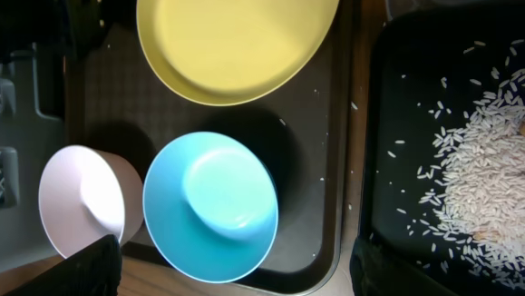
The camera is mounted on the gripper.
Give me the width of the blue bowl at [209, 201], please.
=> 4.5 inches
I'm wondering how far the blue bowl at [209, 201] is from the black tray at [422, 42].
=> 8.5 inches
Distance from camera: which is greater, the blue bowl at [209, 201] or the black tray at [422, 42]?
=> the blue bowl
